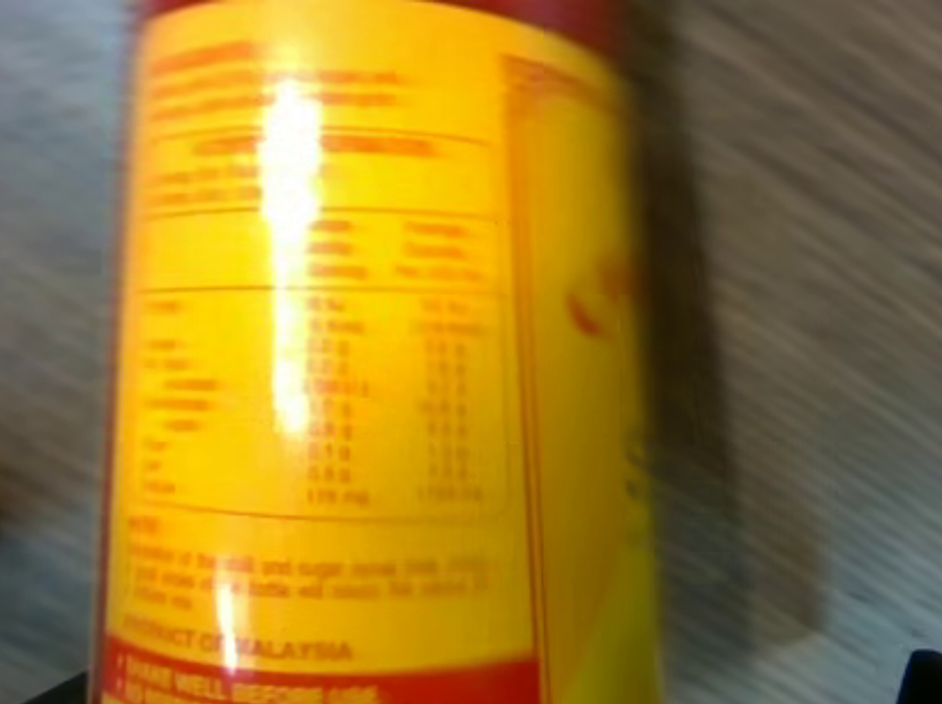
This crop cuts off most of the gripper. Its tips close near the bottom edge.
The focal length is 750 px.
- For the bottle at (376, 668), what's the left/right correction for the gripper? Round it.
- Left 1 centimeter
- Quick one: in the hand's frame, is the bottle at (376, 668) up or down from the tool line, and how far? Round it.
- Up 3 centimeters
